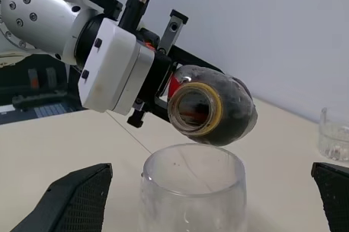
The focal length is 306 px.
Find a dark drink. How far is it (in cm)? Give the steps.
Location: (235, 117)
Endpoints: (167, 98), (257, 115)
Apparent size = sqrt((257 - 167)**2 + (115 - 98)**2) = 92 px
Actual size ~ 5.8 cm
Depth = focal length * actual size / apparent size = 306 * 5.8 / 92 = 19.3 cm
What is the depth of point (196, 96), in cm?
17.5
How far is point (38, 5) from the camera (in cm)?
22.9
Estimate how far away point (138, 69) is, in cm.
19.4
